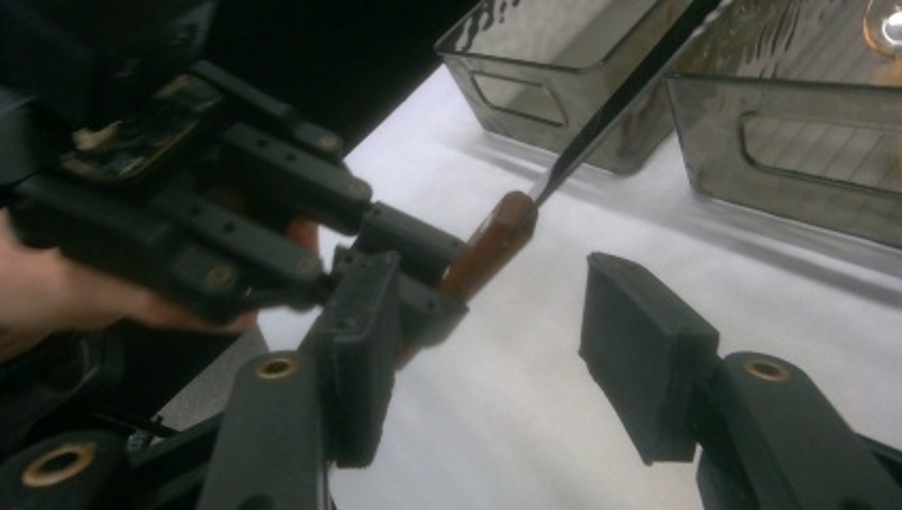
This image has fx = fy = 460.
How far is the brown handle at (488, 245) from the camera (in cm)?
13.5
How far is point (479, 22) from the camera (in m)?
0.340
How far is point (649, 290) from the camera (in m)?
0.077
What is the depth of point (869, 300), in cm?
17.2
